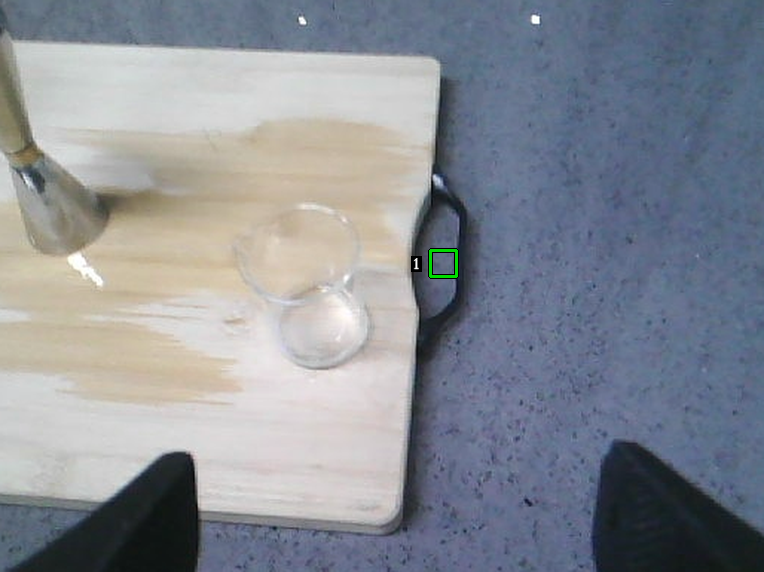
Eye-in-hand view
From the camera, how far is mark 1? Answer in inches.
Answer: 14.7 inches.
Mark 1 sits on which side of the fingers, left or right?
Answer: Right.
